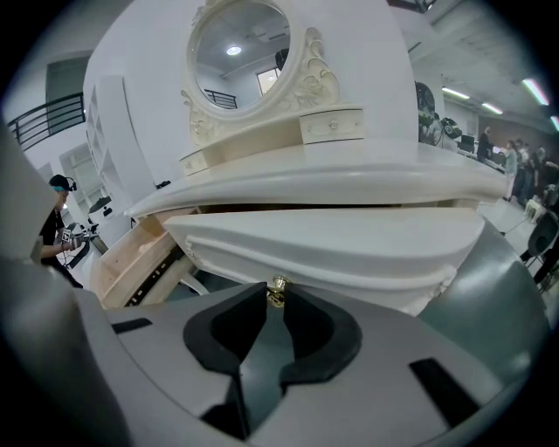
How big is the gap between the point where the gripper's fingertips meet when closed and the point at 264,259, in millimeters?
21

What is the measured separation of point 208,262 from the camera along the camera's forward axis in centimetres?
17.0

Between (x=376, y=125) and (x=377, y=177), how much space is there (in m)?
0.474

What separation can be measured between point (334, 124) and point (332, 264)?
1.138 feet

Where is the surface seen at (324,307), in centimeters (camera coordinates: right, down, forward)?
(2.7, 5.1, 6.6)

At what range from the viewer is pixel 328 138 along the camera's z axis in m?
0.306

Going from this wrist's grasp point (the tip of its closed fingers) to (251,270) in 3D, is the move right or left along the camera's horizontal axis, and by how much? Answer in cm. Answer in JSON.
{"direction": "left", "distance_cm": 2.2}

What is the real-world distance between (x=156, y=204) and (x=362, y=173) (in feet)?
1.149

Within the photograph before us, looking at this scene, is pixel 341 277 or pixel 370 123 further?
pixel 370 123

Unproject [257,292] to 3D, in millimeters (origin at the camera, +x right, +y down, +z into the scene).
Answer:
(-16, 53, 90)

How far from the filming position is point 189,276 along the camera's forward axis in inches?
24.97

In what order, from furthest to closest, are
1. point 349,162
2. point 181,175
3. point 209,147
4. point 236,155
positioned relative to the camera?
1. point 181,175
2. point 236,155
3. point 209,147
4. point 349,162

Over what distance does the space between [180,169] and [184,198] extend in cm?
72.3

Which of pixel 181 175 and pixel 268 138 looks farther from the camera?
pixel 181 175

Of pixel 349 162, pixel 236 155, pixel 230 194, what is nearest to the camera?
pixel 349 162

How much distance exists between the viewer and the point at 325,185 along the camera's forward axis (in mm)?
94

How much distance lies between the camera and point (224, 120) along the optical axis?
1.467 ft

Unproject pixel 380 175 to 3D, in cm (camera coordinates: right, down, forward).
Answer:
(7.2, -3.1, 7.7)

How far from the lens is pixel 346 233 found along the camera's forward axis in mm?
95

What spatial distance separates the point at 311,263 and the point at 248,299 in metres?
0.055

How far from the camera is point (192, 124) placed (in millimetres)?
482

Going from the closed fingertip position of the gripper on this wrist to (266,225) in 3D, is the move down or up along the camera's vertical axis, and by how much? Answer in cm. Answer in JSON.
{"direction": "up", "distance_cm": 4.8}

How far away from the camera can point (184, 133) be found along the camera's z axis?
532 mm

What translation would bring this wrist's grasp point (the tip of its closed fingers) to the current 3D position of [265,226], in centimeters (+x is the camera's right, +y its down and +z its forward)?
(-0.5, -4.7, 1.0)

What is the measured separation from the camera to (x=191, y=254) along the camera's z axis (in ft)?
0.587

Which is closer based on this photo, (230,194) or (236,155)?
(230,194)
